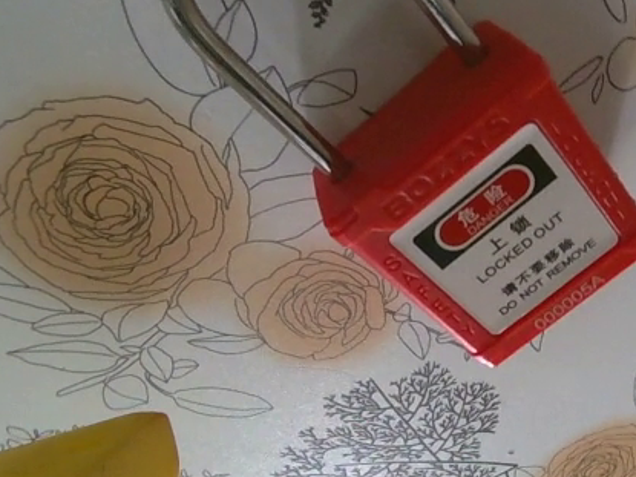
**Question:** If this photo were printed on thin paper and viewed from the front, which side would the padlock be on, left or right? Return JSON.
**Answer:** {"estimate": "right"}

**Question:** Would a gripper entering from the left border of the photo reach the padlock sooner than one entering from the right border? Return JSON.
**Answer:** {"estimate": "no"}

